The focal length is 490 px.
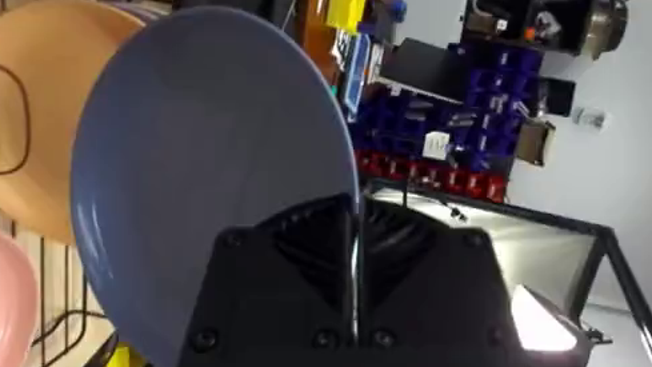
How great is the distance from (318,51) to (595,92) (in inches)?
119.56

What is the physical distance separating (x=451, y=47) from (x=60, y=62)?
3519 mm

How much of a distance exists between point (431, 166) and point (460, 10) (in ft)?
4.148

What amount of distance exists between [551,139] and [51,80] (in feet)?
12.722

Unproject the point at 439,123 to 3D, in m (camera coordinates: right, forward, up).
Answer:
(0.900, 3.820, 0.478)

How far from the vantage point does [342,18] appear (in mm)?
1480

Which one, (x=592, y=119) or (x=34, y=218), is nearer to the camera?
(x=34, y=218)

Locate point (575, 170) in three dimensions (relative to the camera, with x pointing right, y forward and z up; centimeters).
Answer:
(203.5, 388.6, 10.9)

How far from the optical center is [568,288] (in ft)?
7.661

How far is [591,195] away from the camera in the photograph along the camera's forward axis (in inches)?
154.21

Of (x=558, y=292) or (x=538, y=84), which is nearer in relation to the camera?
(x=558, y=292)

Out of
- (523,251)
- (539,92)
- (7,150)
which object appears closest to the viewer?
(7,150)

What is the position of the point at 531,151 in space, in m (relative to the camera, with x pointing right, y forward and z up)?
(1.617, 3.761, 0.253)

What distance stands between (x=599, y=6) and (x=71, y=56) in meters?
3.754

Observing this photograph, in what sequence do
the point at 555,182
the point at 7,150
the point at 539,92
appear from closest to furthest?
the point at 7,150 < the point at 539,92 < the point at 555,182

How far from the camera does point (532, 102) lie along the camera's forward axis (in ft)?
11.947

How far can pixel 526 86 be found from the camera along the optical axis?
360.0 centimetres

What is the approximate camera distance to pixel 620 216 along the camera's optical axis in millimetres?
3914

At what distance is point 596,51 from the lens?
3352 millimetres

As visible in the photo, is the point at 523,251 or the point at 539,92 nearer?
the point at 523,251

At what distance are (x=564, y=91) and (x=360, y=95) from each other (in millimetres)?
2282

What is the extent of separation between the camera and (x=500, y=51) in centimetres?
353.9

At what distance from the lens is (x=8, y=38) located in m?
0.331
